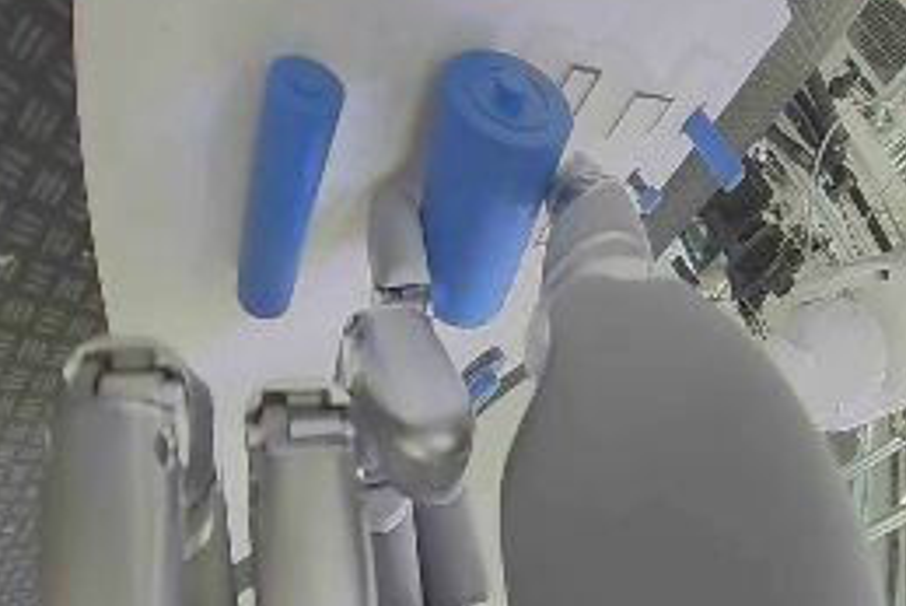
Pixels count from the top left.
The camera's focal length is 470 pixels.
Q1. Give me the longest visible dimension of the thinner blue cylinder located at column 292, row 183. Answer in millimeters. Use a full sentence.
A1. A ruler laid along the thinner blue cylinder located at column 292, row 183 would read about 48 mm.

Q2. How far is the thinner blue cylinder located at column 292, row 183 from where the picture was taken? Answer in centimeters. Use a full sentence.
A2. The thinner blue cylinder located at column 292, row 183 lies at roughly 7.8 cm from the camera.

